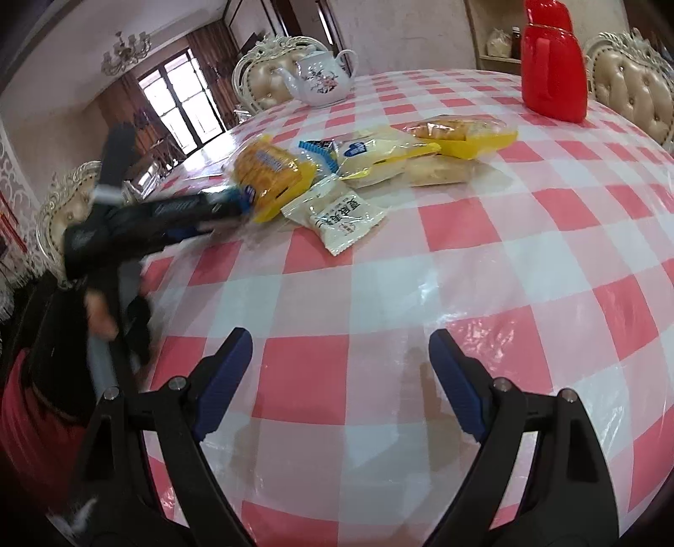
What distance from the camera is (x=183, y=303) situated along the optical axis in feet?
0.69

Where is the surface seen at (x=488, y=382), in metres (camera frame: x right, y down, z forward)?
(0.051, 0.042, 0.072)

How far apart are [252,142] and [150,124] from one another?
5104mm

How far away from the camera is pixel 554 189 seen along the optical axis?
17.6 cm

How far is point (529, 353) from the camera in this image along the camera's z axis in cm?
10.6

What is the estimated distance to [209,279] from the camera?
0.22 metres

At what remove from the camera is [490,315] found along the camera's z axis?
0.13 m

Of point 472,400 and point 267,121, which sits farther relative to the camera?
point 267,121

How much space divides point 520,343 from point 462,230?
0.312ft

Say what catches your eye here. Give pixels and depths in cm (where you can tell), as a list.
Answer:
- round table (506, 274): 14.3 cm
- red jug (552, 63)
- orange packet (270, 173): 21.4 cm
- blue-edged packet (318, 152): 26.1 cm
- pale bread packet (379, 160): 20.3 cm
- white teapot (320, 80): 48.0 cm

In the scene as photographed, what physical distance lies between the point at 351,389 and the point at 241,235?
0.634ft

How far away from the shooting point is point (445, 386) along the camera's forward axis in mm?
89

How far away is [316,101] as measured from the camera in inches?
20.51

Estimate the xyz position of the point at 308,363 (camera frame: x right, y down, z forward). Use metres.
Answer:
(-0.019, 0.059, 0.143)

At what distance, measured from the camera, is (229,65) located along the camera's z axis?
11.231 ft

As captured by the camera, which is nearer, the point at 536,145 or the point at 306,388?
the point at 306,388

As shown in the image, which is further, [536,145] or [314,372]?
[536,145]

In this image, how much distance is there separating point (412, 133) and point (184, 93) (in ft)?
17.41
